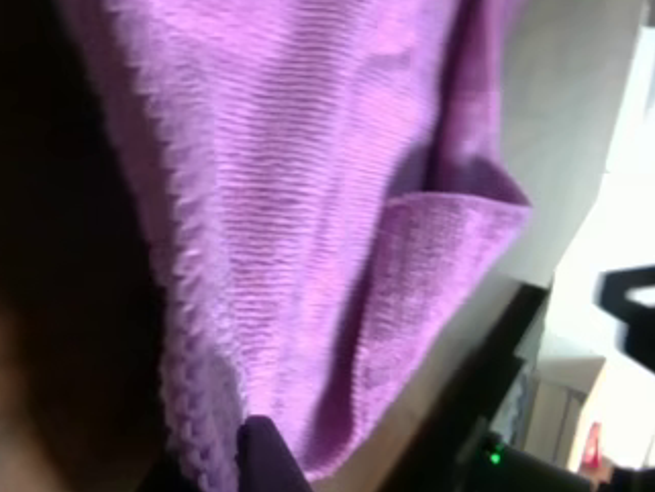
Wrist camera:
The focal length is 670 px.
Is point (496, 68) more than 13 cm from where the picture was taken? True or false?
True
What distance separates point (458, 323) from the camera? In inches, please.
About 16.1 in
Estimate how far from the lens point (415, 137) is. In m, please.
About 0.240 m
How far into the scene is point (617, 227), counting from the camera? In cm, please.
About 339.9 cm
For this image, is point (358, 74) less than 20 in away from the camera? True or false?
True
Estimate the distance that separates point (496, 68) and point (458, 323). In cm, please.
About 18.5 cm
